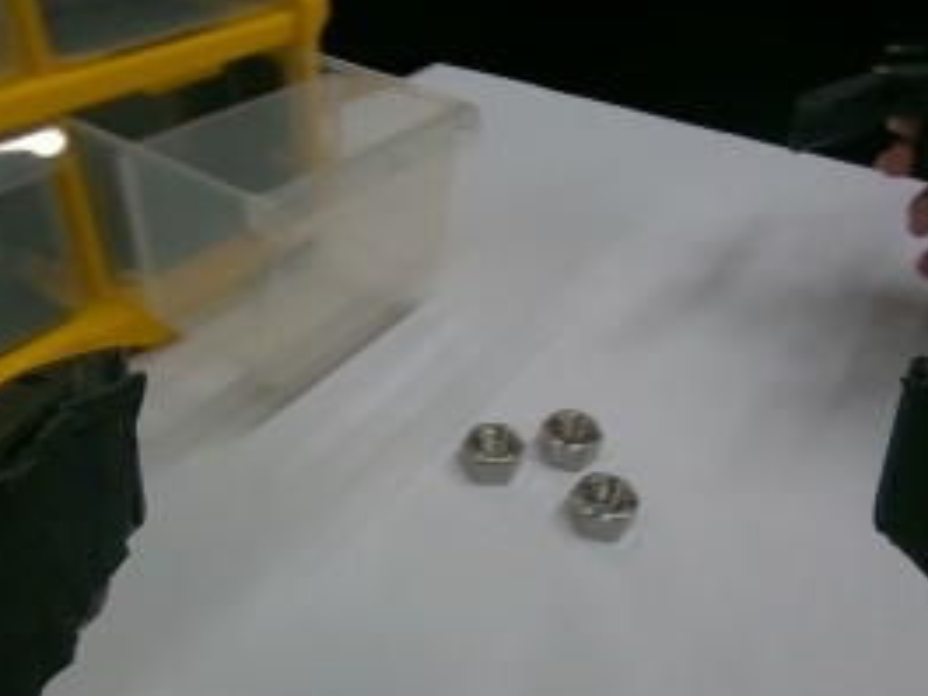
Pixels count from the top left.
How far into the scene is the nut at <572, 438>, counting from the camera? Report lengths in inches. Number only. 11.8
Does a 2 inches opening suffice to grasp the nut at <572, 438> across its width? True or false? True
